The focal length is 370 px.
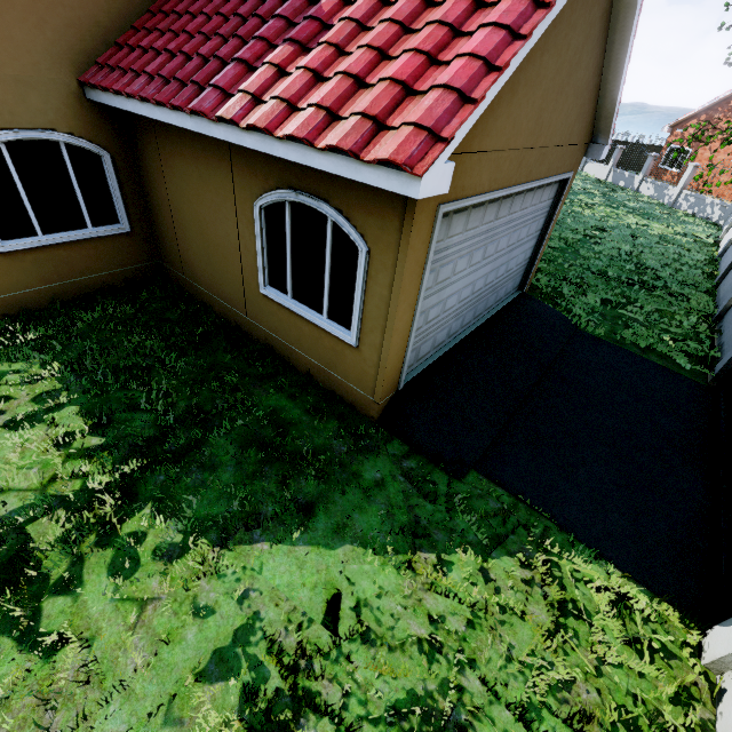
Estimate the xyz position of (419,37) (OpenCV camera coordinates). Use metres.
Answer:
(0.48, -2.99, 3.33)

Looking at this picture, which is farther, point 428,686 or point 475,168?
point 475,168

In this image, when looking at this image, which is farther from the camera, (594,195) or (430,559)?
(594,195)

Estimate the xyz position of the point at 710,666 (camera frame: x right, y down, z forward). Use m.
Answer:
(3.22, 2.81, 3.42)

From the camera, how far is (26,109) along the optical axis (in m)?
5.34

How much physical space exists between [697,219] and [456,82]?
24616 mm

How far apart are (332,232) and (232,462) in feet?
9.98

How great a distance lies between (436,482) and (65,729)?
380cm

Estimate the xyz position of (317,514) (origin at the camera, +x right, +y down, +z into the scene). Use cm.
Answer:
(-54, 166, 409)

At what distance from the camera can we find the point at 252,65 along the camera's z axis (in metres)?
4.16

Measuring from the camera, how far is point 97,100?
556 cm

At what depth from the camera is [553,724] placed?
298 centimetres

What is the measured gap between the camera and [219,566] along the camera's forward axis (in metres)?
3.49

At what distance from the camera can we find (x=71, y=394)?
5.10m

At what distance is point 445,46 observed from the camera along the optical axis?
326 cm

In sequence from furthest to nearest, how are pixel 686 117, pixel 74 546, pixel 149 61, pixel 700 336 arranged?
pixel 686 117, pixel 700 336, pixel 149 61, pixel 74 546

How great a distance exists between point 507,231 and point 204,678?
6829 mm

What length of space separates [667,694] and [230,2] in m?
9.12

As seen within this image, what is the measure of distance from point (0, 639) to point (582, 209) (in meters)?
23.1

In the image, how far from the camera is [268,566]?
362cm

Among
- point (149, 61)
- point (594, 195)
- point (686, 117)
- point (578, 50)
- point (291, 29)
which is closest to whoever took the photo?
point (291, 29)

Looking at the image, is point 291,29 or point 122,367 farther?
point 122,367

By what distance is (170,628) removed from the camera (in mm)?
3131
